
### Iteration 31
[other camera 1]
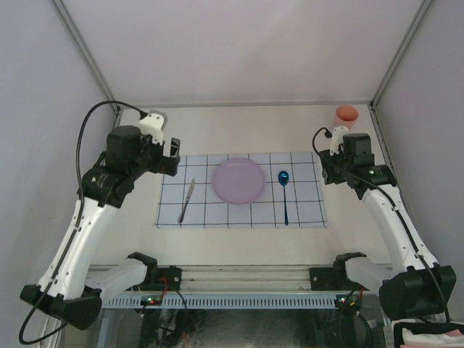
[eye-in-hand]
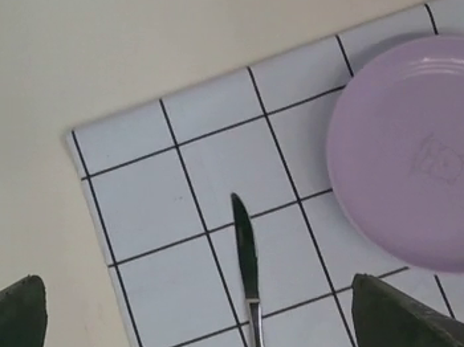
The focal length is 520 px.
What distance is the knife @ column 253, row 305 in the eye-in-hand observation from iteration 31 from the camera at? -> It's 0.421 metres away.

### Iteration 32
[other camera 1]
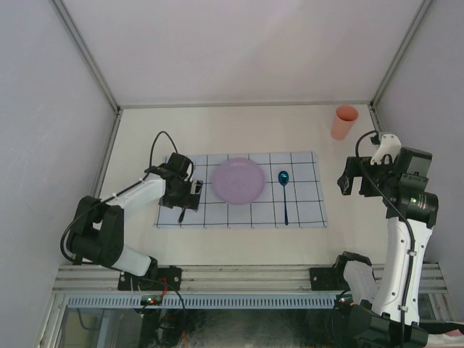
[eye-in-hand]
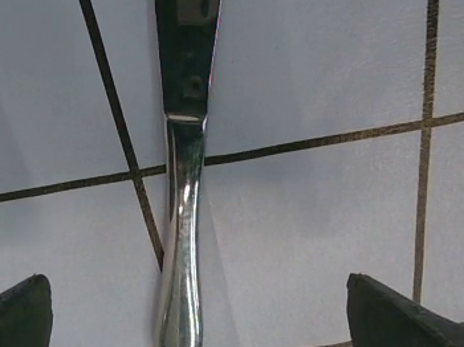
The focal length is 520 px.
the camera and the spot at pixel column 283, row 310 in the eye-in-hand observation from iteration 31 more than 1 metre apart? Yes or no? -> No.
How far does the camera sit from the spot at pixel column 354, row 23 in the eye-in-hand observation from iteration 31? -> 0.481 metres from the camera.
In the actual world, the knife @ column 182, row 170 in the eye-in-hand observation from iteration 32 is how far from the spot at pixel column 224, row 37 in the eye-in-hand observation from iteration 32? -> Estimated: 0.038 metres.
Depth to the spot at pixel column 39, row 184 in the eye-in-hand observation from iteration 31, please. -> Somewhere near 0.457 metres.
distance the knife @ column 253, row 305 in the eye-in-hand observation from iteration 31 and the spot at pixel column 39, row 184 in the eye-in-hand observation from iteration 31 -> roughly 0.219 metres
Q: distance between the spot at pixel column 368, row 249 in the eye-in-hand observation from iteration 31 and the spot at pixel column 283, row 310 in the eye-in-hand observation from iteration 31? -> approx 0.087 metres
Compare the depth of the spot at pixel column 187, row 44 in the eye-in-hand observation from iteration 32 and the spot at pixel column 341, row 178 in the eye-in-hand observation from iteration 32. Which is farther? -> The spot at pixel column 341, row 178 in the eye-in-hand observation from iteration 32 is the more distant one.
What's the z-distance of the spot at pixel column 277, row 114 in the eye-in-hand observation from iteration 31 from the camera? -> 0.462 metres or so.
